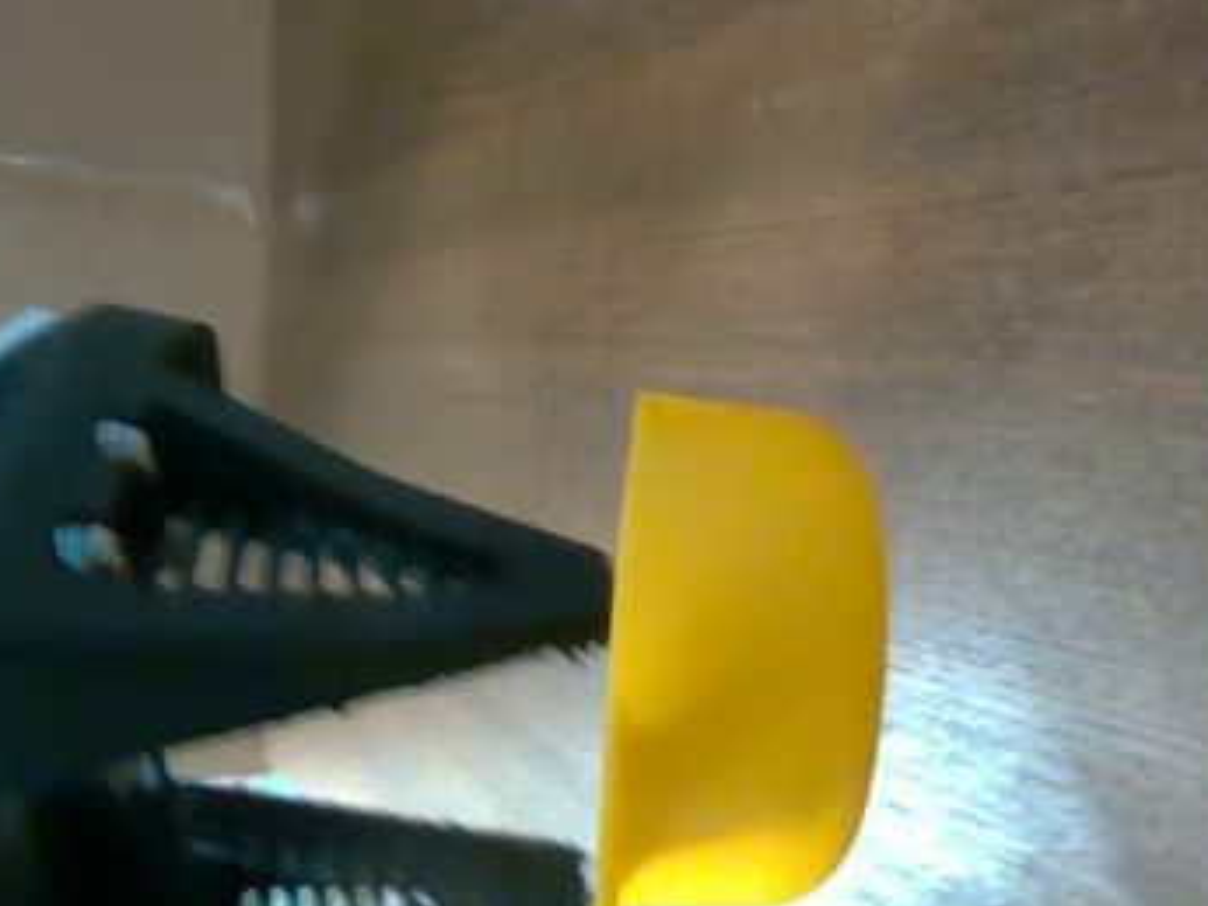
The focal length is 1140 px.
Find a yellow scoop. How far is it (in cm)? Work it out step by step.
Position in the image: (754, 568)
Edges: (611, 684), (881, 698)
Apparent size = √((881 - 611)² + (698 - 684)²) = 270 px
Physical size ≈ 2.4 cm
Distance from the camera = focal length · physical size / apparent size = 1140 · 2.4 / 270 = 10.1 cm
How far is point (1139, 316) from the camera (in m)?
0.210
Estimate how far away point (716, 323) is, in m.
0.326
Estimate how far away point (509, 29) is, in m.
0.438
